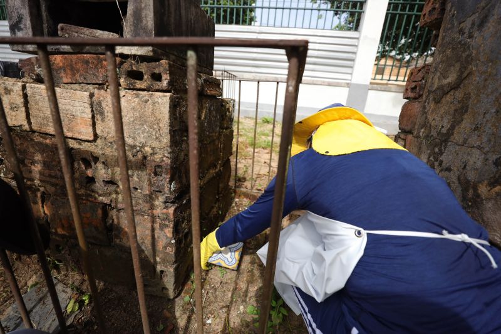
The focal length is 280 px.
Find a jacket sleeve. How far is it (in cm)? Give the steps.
Location: (257, 214)
Opposite edges: (219, 244), (294, 186)
Size in the image = √((294 − 219)² + (244 − 186)²) = 95 px
Actual size ≈ 30.7 cm
Depth = focal length × actual size ÷ size in the image = 280 × 30.7 ÷ 95 = 90.5 cm
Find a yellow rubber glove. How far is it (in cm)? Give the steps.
Location: (208, 249)
Opposite edges: (201, 268), (215, 229)
Size in the image = √((215 − 201)² + (268 − 229)²) = 41 px
Actual size ≈ 15.8 cm
Depth = focal length × actual size ÷ size in the image = 280 × 15.8 ÷ 41 = 107.9 cm
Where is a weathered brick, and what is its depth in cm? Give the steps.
Location: (136, 117)
Opposite edges: (94, 109), (168, 124)
Size in the image = √((168 − 94)² + (124 − 109)²) = 76 px
Actual size ≈ 20.6 cm
Depth = focal length × actual size ÷ size in the image = 280 × 20.6 ÷ 76 = 75.9 cm
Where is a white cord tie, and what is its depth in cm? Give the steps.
Location: (443, 236)
Opposite edges: (365, 231), (489, 245)
Size in the image = √((489 − 365)² + (245 − 231)²) = 125 px
Actual size ≈ 28.5 cm
Depth = focal length × actual size ÷ size in the image = 280 × 28.5 ÷ 125 = 63.8 cm
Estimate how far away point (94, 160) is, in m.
0.832
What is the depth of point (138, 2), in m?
0.713
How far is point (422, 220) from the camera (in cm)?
63.6
